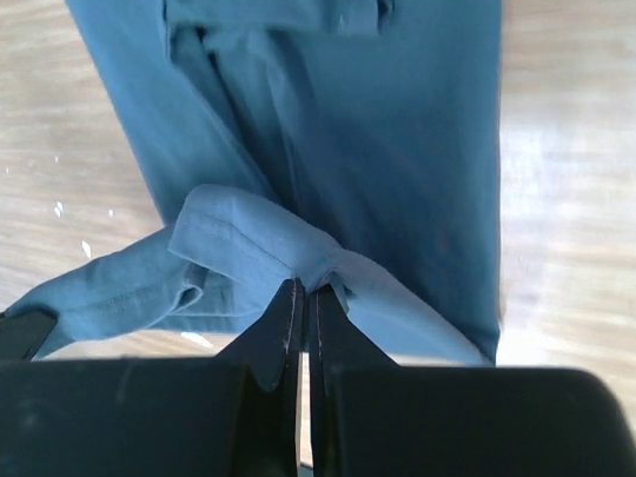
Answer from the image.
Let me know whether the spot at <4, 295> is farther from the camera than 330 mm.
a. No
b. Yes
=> b. Yes
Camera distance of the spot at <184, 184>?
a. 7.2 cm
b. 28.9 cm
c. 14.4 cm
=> b. 28.9 cm
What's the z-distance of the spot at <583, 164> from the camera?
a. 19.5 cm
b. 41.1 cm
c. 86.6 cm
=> a. 19.5 cm
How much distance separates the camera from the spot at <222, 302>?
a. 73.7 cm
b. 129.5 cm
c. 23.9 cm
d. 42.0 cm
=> c. 23.9 cm
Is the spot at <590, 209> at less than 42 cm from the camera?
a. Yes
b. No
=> a. Yes
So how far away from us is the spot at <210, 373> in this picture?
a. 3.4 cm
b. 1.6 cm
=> a. 3.4 cm
